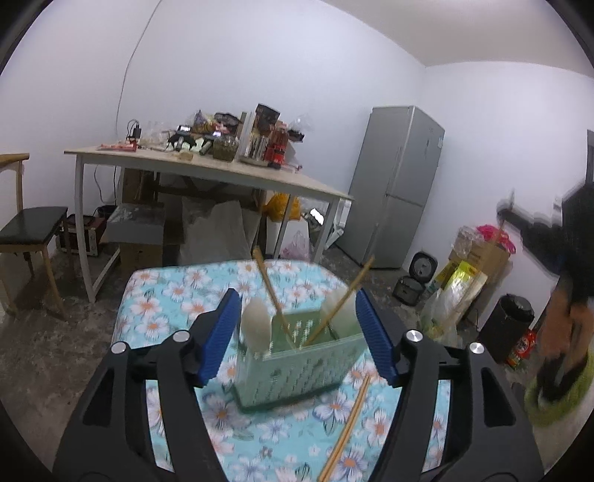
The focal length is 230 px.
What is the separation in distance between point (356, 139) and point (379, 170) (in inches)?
19.93

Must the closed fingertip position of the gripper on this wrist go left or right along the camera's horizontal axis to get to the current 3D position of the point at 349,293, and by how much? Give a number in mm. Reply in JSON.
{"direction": "right", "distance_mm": 67}

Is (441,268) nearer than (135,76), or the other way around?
(135,76)

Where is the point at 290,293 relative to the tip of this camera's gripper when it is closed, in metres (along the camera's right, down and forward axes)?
(-0.018, 0.106, 0.411)

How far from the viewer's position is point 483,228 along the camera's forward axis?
1.378 m

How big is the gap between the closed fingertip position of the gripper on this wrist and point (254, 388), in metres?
0.174

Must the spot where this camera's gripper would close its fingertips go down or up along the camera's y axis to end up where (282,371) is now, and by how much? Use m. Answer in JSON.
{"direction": "down", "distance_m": 0.115}

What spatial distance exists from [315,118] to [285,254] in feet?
4.427

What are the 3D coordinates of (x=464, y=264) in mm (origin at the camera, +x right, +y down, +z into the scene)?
(1282, 218, 1406)

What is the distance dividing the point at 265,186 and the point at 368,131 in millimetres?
1884

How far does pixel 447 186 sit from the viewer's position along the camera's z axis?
1.951m

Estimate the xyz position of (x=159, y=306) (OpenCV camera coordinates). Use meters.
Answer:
(-0.265, 0.135, 0.362)

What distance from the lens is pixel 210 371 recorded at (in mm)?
69

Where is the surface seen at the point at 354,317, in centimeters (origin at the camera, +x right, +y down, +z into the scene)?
(8.0, 11.6, 30.3)

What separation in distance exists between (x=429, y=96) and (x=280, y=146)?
2.318 metres

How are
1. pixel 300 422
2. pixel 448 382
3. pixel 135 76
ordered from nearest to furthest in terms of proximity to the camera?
pixel 300 422
pixel 448 382
pixel 135 76

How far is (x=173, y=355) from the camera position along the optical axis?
0.206 ft

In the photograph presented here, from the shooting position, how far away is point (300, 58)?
5.594 ft

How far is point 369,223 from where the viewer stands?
208.7 centimetres

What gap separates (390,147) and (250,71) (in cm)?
146.9

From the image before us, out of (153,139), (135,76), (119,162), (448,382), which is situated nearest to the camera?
(448,382)

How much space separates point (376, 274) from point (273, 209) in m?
1.145

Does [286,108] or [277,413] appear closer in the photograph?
[277,413]

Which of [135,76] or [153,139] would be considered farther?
[135,76]

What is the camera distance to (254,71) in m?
1.639

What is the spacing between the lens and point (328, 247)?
2412 millimetres

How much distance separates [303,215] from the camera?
2056 millimetres
